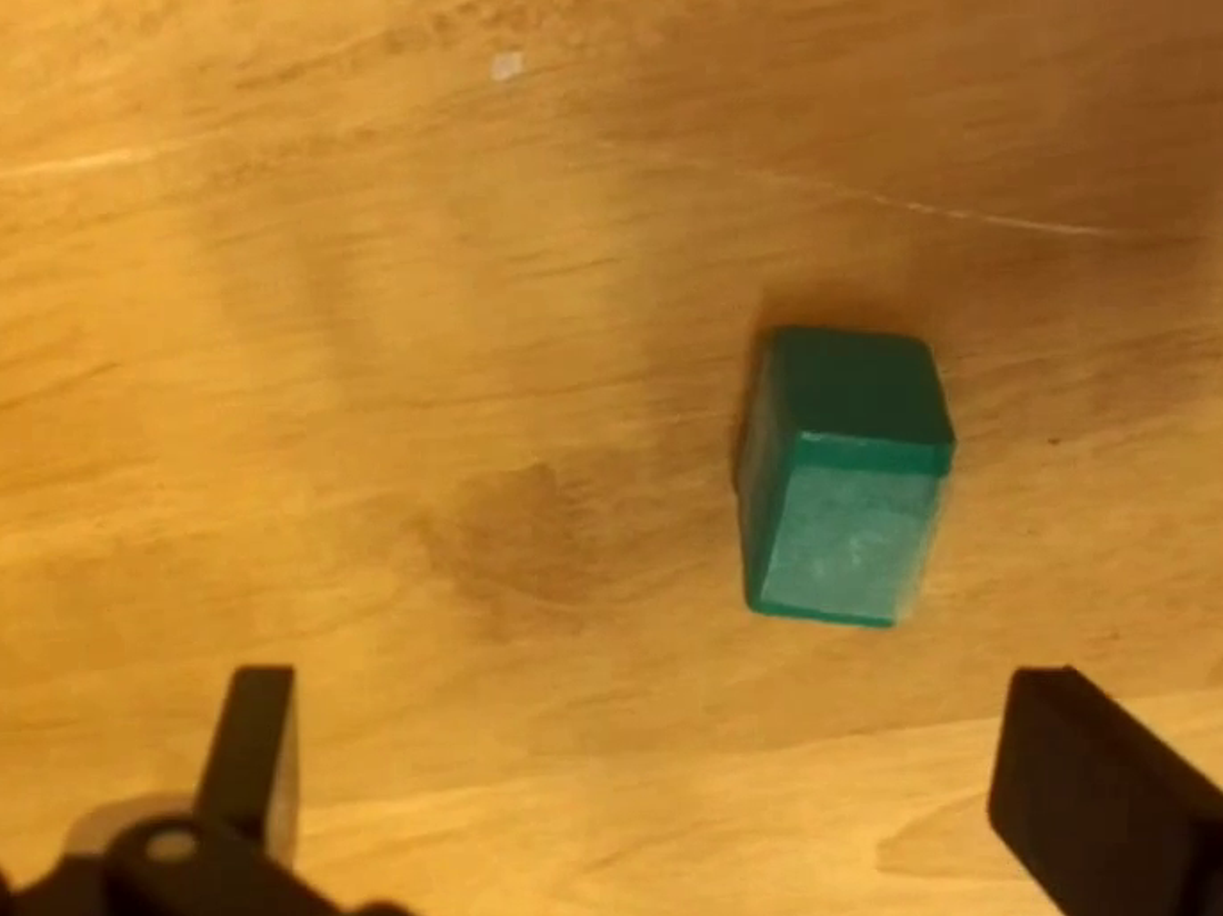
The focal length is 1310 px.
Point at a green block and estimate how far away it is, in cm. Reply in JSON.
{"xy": [844, 453], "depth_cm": 18.4}
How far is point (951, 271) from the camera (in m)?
0.200
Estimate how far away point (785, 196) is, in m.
0.196
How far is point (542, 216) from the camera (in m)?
0.203
